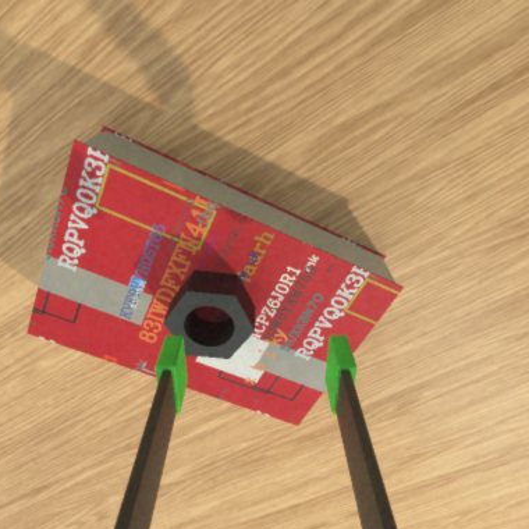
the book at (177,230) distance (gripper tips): 7.2 cm.
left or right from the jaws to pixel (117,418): Left.
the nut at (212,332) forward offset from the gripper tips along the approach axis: 4.3 cm.
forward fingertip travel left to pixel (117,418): 9.2 cm.
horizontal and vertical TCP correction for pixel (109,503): Left 13.4 cm; down 24.5 cm.
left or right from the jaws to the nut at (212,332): Left.
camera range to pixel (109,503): 35.9 cm.
